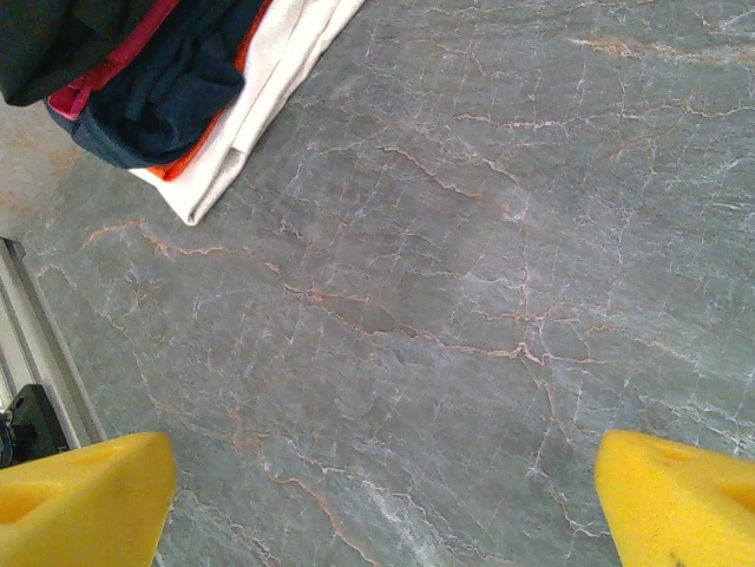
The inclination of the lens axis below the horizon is 59°.
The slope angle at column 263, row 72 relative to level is 50°.
